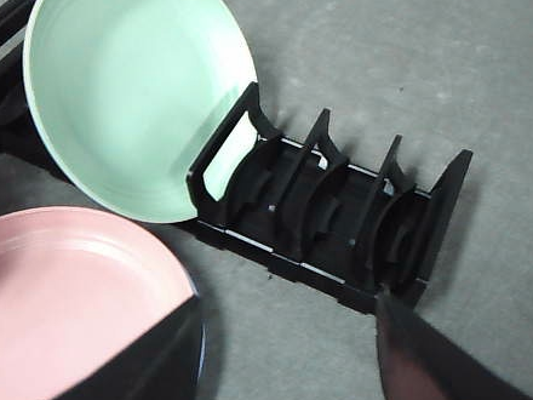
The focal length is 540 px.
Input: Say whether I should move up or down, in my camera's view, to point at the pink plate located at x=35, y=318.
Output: down
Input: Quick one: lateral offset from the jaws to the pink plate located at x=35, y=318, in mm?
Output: 175 millimeters to the left
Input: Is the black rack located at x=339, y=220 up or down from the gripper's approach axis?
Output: down
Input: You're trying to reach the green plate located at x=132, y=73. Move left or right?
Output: left
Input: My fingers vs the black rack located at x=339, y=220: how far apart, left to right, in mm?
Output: 42 millimeters to the right
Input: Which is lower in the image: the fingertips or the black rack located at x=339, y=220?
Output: the fingertips
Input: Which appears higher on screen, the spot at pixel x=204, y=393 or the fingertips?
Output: the fingertips
